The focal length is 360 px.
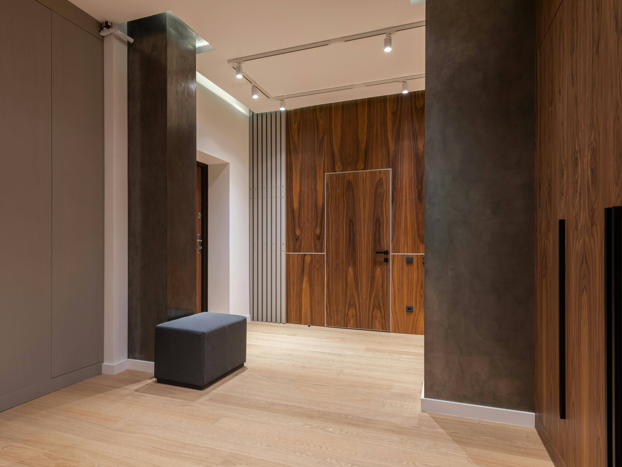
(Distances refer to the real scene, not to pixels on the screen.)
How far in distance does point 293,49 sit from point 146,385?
333cm

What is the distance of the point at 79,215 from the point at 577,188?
136 inches

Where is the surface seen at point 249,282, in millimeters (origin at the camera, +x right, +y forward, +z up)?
(-939, 5600, -751)

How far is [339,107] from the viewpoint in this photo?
5.12 metres

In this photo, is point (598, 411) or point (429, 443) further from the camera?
point (429, 443)

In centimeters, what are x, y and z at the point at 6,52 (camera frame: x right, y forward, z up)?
(-210, 252, 125)

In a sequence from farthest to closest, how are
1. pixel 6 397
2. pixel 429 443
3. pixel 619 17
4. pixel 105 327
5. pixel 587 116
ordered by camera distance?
pixel 105 327, pixel 6 397, pixel 429 443, pixel 587 116, pixel 619 17

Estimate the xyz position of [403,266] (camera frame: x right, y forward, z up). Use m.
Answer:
(1.22, 4.82, -0.44)

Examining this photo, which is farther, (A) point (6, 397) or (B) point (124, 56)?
(B) point (124, 56)

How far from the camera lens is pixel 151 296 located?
3318 millimetres

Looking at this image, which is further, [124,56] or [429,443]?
[124,56]

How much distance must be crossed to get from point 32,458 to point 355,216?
3.99m

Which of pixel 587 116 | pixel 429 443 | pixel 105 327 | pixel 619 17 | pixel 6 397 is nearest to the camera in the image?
pixel 619 17

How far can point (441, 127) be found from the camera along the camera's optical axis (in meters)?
2.50

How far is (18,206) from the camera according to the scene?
2.58m

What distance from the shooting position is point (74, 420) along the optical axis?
7.82 feet

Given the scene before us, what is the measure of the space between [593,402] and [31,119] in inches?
147

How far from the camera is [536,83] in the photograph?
2281mm

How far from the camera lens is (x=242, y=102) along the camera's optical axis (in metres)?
4.99

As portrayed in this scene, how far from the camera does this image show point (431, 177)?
2529 millimetres

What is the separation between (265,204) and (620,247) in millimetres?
4652

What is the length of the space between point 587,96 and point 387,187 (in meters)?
3.36

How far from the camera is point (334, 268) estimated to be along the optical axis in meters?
5.14
